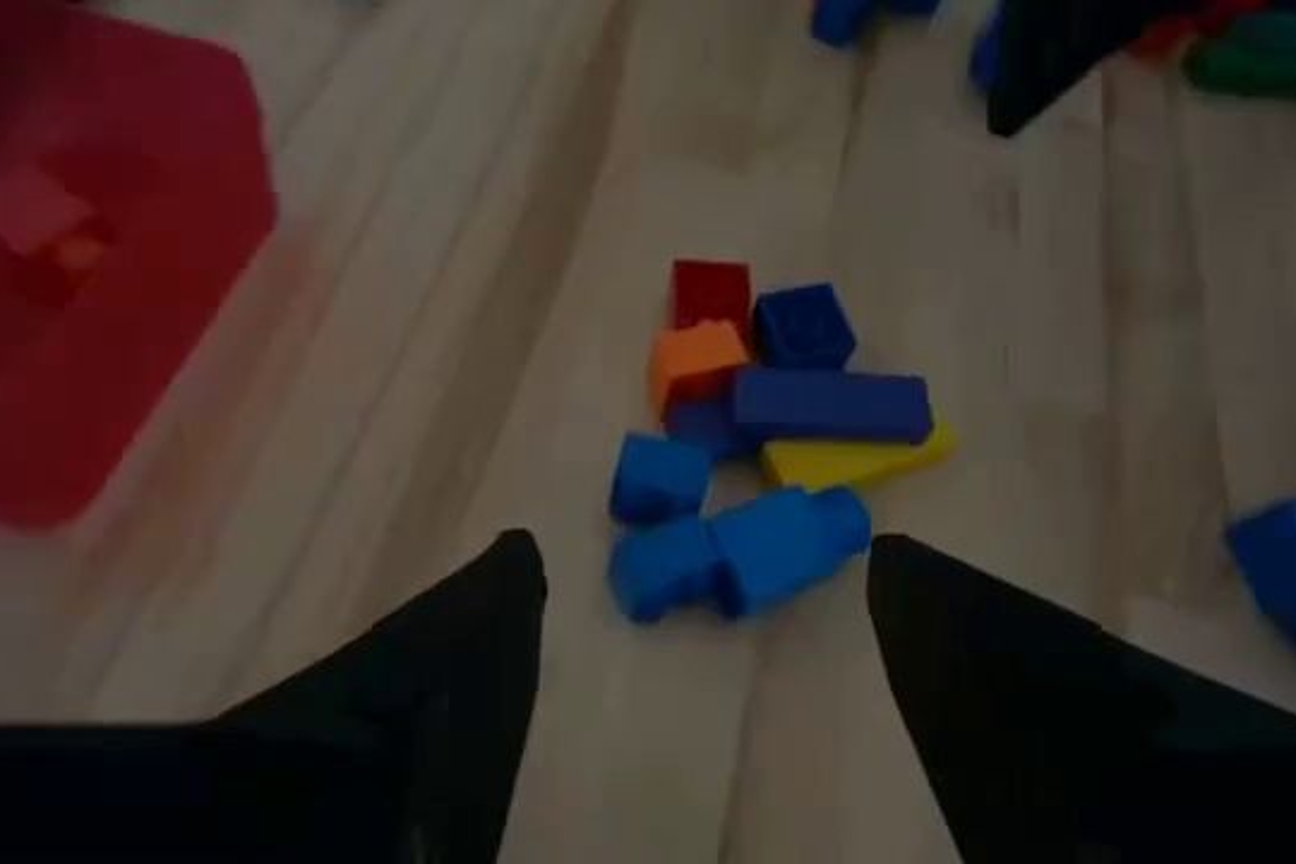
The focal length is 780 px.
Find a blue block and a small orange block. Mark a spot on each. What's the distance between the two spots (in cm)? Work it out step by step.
Blue block: pixel (802, 334), depth: about 31.3 cm
Small orange block: pixel (697, 351), depth: about 29.4 cm
Offset across the image: about 4.5 cm
Depth offset = 31.3 - 29.4 = 1.9 cm
Distance = sqrt(offset across the image^2 + depth offset^2) = sqrt(4.5^2 + 1.9^2) = 4.9 cm
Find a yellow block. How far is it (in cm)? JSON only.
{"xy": [802, 464], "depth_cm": 29.5}
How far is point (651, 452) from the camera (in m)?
0.273
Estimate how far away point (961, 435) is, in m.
0.328
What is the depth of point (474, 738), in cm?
7.5
